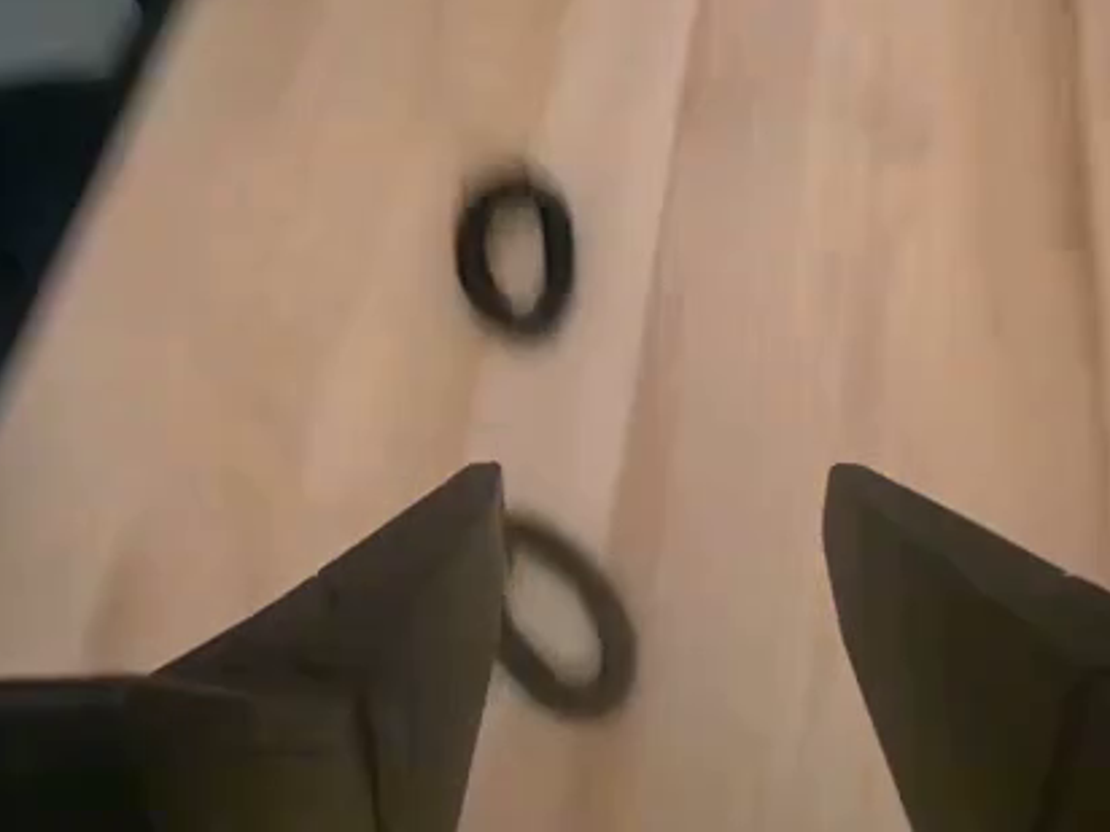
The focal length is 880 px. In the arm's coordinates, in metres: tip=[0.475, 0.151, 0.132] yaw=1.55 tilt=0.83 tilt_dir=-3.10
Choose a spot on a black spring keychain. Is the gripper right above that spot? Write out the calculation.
Black spring keychain: at (583, 698)
Spot straight below the gripper: (662, 656)
Offset right in the picture ≈ -0.022 m
Offset up in the picture ≈ -0.010 m
Picture right, in the arm's axes = (cos(yaw), sin(yaw)) = (cos(1.55), sin(1.55)) = (0.021, 1.000)
Picture up, in the arm's axes = (-sin(yaw), cos(yaw)) = (-1.000, 0.021)
Move = offset right × picture right + offset up × picture up = -0.022 × (0.021, 1.000) + (-0.010) × (-1.000, 0.021) = (0.010, -0.022) m
New position = tip + move = (0.475, 0.151) + (0.010, -0.022) = (0.485, 0.129) m
Distance to move = √(0.010² + (-0.022)²) = 0.024 m
Lined up (within 0.02 m)? 0.024 ≥ 0.02, so no
